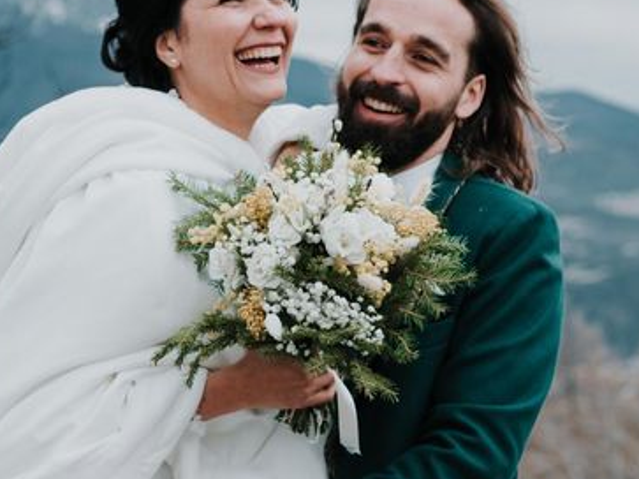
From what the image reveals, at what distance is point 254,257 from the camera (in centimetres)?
211

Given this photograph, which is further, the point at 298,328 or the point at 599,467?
the point at 599,467

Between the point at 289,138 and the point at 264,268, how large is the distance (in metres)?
0.73

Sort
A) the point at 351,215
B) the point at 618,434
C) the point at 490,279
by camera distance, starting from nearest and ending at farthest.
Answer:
the point at 351,215 → the point at 490,279 → the point at 618,434

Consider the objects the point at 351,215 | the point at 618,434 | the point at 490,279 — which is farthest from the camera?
the point at 618,434

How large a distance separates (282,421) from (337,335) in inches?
16.7

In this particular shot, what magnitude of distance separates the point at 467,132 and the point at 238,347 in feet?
3.12

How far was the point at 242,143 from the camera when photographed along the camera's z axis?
8.70 ft

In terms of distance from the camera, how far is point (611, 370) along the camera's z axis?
58.6 metres

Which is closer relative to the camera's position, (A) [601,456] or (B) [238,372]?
(B) [238,372]

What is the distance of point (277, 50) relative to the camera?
2711 millimetres

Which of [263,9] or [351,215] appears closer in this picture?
[351,215]

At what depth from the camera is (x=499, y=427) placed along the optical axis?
251cm

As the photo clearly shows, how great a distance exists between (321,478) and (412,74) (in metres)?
0.86

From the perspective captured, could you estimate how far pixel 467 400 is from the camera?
2529 mm

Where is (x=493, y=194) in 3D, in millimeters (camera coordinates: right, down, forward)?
(355, -92, 2727)

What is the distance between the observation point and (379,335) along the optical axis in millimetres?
2148

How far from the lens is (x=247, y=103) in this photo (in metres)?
2.70

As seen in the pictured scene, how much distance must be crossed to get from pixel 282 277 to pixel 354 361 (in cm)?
20

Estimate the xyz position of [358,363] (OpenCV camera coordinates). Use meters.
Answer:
(0.06, 0.20, 2.19)

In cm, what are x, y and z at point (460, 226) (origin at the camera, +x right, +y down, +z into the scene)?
(28, -3, 267)

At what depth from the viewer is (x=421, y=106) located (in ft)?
9.19

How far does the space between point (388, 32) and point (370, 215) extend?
832mm
